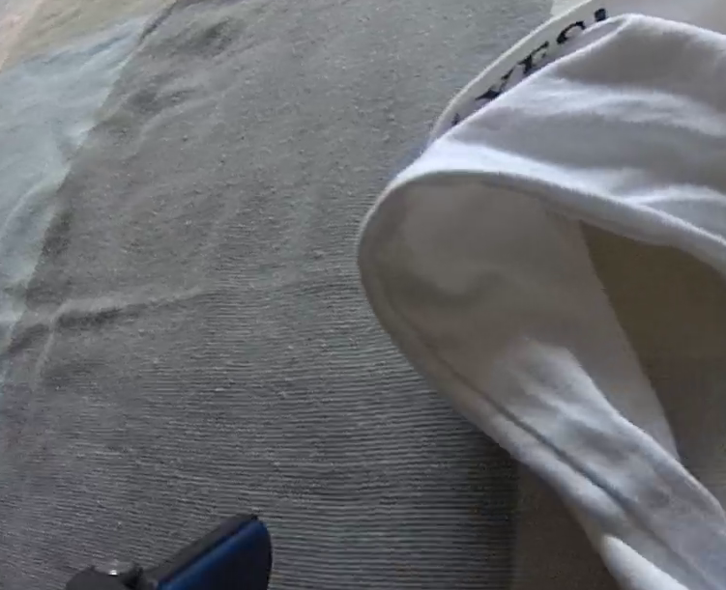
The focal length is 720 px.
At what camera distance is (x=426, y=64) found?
24.9 cm

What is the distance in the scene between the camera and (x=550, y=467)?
13.3 centimetres

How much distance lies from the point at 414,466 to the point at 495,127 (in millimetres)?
85

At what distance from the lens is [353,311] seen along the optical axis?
0.209 meters

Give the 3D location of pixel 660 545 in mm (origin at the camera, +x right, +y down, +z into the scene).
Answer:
(54, 47, 120)

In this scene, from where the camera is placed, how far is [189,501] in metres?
0.207

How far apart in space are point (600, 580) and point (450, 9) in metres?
0.211

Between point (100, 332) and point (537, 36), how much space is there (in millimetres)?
188

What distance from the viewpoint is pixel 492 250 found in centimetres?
15.0

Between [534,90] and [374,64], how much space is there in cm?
11.1

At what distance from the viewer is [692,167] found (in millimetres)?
152

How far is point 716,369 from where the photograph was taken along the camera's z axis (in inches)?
5.95

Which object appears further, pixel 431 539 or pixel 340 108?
pixel 340 108

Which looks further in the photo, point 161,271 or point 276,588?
point 161,271

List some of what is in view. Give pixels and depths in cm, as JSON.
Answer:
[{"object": "shirt", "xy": [611, 435], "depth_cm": 13.0}]

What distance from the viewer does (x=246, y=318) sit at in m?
0.229

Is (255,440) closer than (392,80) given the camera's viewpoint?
Yes

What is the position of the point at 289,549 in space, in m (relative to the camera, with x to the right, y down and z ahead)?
(-0.021, 0.067, 0.184)
